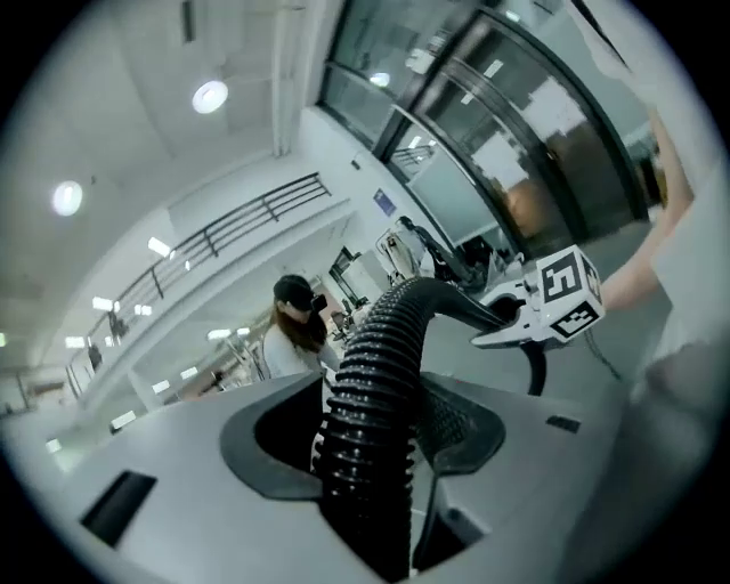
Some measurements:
Q1. In this image, which is closer: the spot at pixel [258, 189] or the spot at pixel [415, 202]?
A1. the spot at pixel [415, 202]

Q2. How big is the depth gap between the spot at pixel [311, 147] and the spot at pixel [448, 216]?
A2. around 58 centimetres

Q3. Of the spot at pixel [477, 176] and the spot at pixel [233, 199], which has the smaller depth?
A3. the spot at pixel [477, 176]

Q4. What's the distance to the spot at pixel [457, 179] from the camera position?
A4. around 197 centimetres

Q5. Between the spot at pixel [448, 216] and the spot at pixel [233, 199], how far is it?
A5. around 403 centimetres

